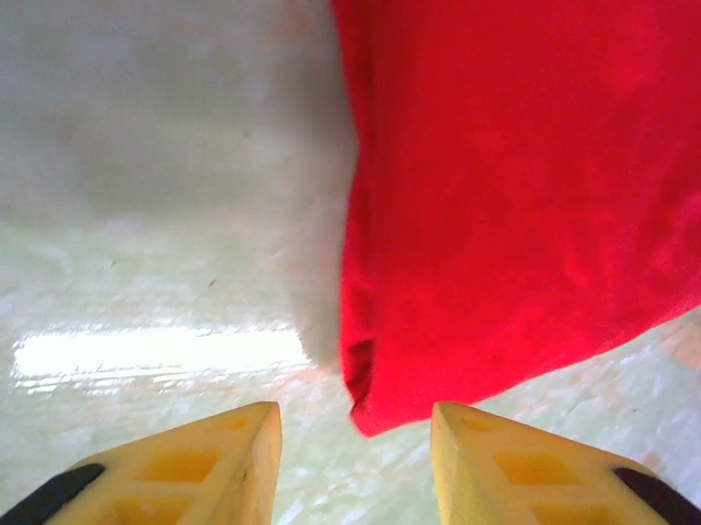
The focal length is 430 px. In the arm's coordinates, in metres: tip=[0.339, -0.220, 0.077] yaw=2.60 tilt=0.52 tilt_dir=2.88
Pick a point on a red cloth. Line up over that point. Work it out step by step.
Red cloth: pixel (495, 123)
Going straight down, the gripper lands at: (269, 291)
Offset right in the image ≈ 0.073 m
Offset up in the image ≈ 0.053 m
Image right, in the arm's axes = (cos(yaw), sin(yaw)) = (cos(2.60), sin(2.60)) = (-0.857, 0.516)
Image up, in the arm's axes = (-sin(yaw), cos(yaw)) = (-0.516, -0.857)
Move = offset right * image right + offset up * image up = 0.073 * (-0.857, 0.516) + 0.053 * (-0.516, -0.857) = (-0.090, -0.008) m
Target = tip + move = (0.339, -0.220) + (-0.090, -0.008) = (0.249, -0.228) m
Distance to move = sqrt((-0.090)^2 + (-0.008)^2) = 0.090 m
Lined up before the move (within 0.02 m)? 0.090 >= 0.02, so no
